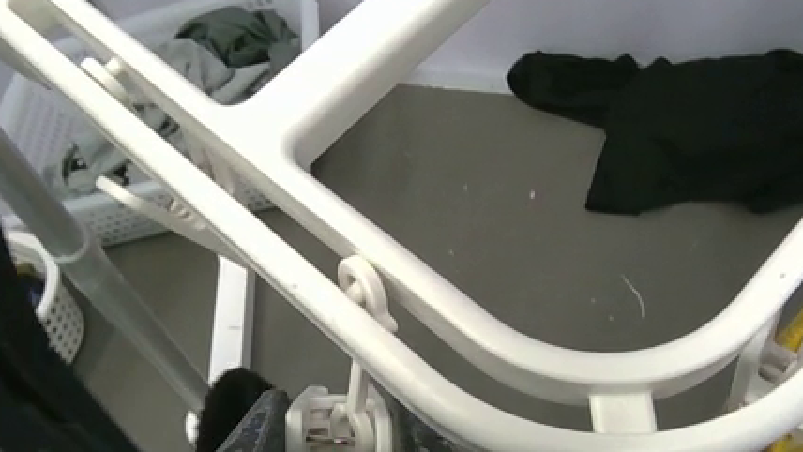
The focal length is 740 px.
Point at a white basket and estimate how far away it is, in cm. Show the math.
Location: (59, 312)
Endpoints: (18, 233), (77, 351)
Size in pixels = √((77 - 18)² + (351 - 233)²) = 132 px
True size ≈ 12.1 cm
Distance = focal length × true size / size in pixels = 740 × 12.1 / 132 = 67.8 cm
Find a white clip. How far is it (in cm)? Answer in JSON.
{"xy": [338, 432], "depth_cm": 13.5}
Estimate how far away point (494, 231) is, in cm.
64.3
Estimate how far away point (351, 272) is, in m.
0.12
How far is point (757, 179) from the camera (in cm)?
56.5
